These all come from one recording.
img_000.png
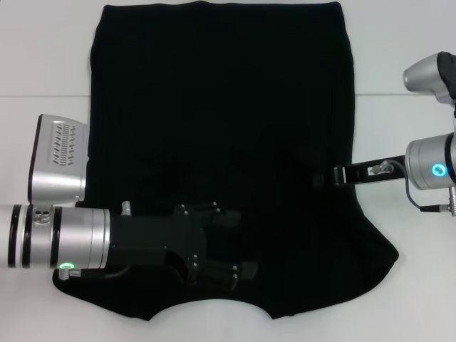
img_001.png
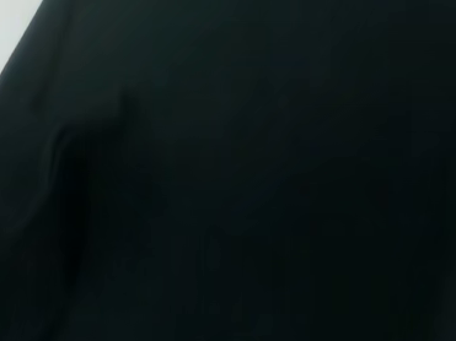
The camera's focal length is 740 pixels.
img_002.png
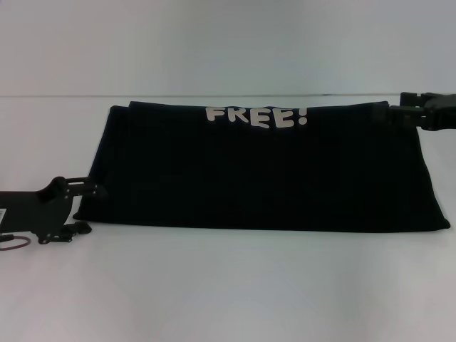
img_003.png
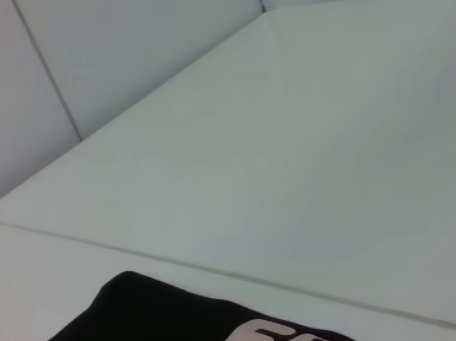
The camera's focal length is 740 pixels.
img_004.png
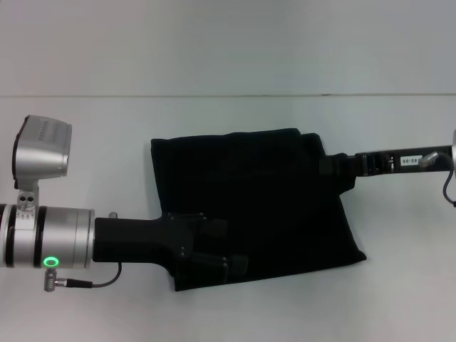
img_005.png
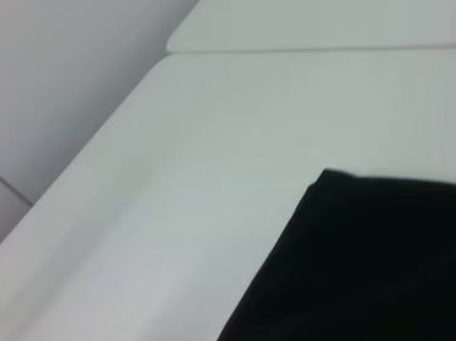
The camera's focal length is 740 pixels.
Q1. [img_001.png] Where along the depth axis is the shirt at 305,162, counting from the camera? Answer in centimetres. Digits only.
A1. 32.4

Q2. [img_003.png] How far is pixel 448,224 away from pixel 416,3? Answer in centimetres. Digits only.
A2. 52.7

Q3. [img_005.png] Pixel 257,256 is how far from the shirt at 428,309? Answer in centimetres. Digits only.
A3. 14.2

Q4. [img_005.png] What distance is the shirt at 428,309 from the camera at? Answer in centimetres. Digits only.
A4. 36.9

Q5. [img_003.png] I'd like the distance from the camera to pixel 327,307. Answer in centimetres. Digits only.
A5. 51.1

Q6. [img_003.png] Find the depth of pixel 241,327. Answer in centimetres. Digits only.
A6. 52.0

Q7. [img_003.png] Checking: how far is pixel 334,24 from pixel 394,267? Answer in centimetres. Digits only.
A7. 57.3

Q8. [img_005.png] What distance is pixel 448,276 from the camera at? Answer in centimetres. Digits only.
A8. 37.6

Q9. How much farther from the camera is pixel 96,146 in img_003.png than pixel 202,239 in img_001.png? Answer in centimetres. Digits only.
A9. 62.1

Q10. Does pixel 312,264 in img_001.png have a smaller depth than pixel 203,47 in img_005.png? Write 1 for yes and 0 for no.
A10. 1

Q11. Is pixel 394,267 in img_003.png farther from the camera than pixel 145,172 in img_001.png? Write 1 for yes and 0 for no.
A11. 1

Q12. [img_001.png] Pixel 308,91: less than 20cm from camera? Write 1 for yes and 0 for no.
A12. 0

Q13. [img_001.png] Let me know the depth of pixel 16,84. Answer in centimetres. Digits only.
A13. 47.6

